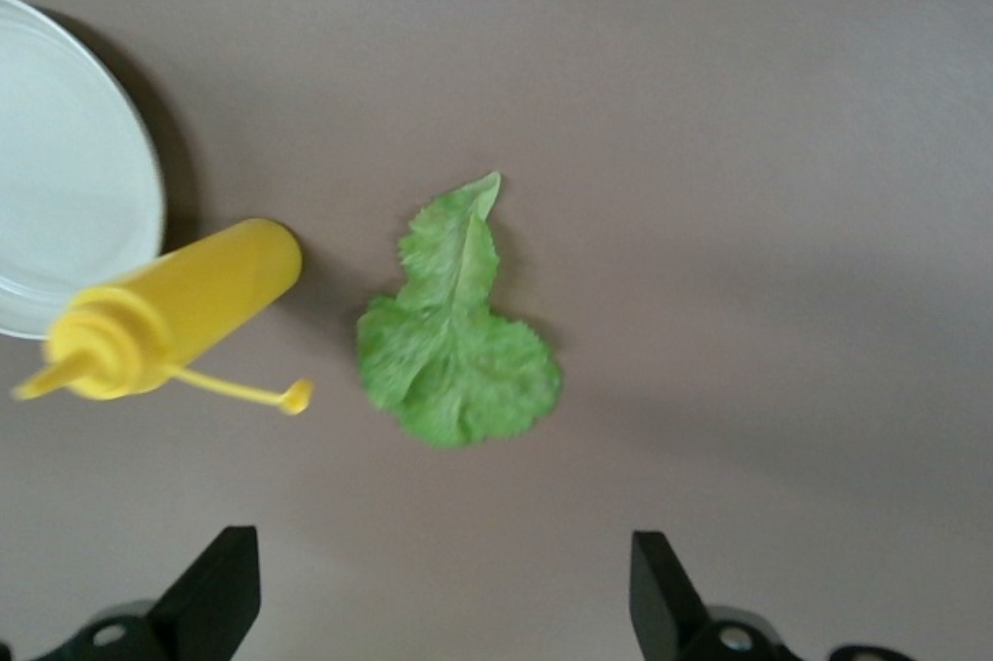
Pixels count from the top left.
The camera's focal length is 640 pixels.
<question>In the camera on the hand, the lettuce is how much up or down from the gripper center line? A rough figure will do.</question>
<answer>3 cm up</answer>
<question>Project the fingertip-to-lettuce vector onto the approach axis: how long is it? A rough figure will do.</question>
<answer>approx. 21 cm</answer>
